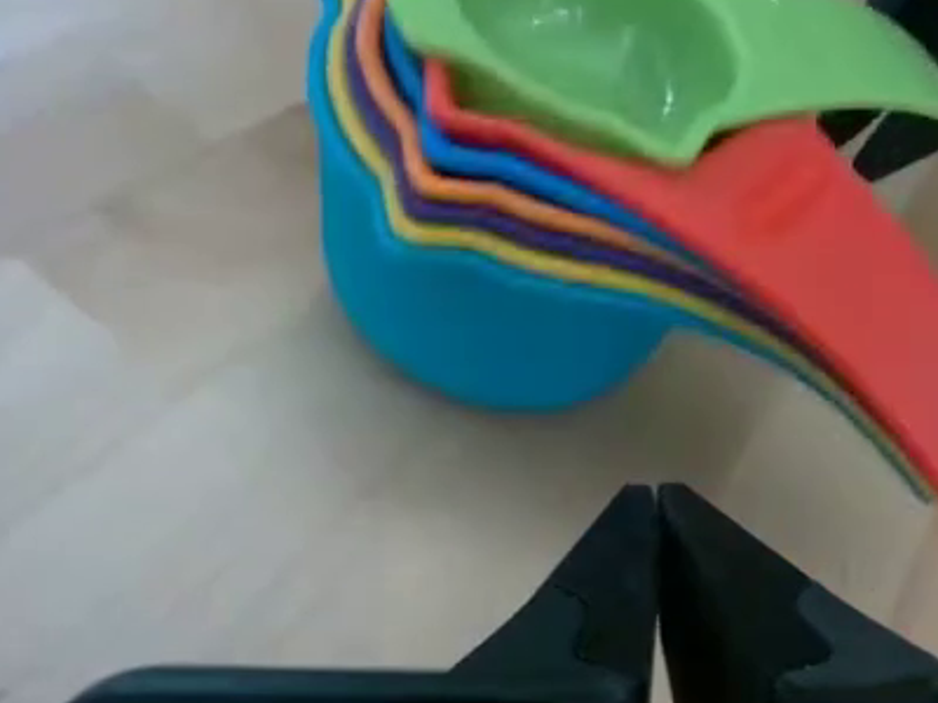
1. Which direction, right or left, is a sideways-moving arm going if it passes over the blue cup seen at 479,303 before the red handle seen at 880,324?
Right
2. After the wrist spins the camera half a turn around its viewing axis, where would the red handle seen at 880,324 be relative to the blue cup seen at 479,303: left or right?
Left
